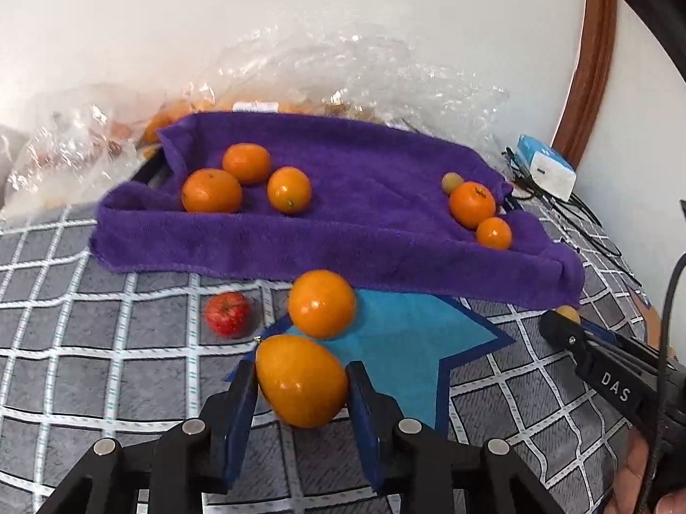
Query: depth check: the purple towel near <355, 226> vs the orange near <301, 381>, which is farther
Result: purple towel
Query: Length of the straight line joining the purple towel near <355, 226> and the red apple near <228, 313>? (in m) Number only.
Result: 0.078
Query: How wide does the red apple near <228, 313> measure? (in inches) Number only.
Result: 0.9
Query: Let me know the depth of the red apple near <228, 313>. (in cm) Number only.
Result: 13.9
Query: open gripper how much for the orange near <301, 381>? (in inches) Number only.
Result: 1.2
